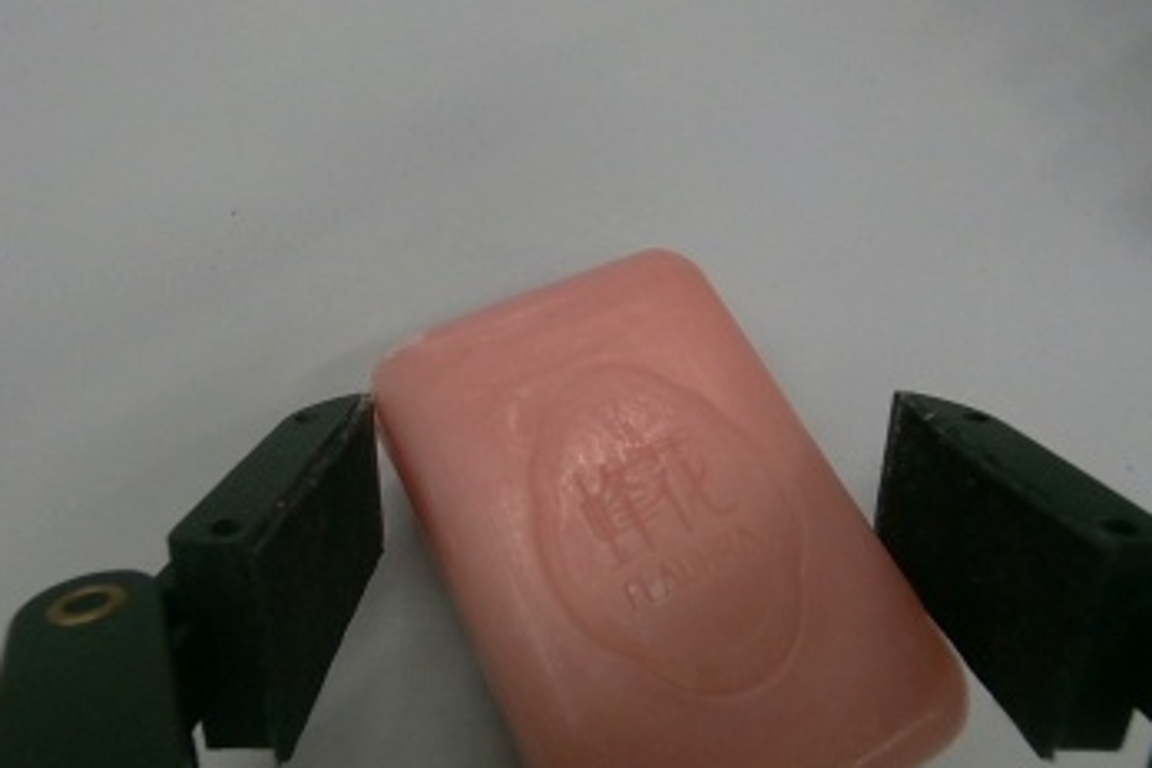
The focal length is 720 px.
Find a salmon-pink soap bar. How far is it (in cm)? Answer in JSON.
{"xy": [716, 657], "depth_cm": 8.2}
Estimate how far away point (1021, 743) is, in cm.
10.6
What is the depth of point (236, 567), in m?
0.06
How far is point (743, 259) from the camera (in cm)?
13.9
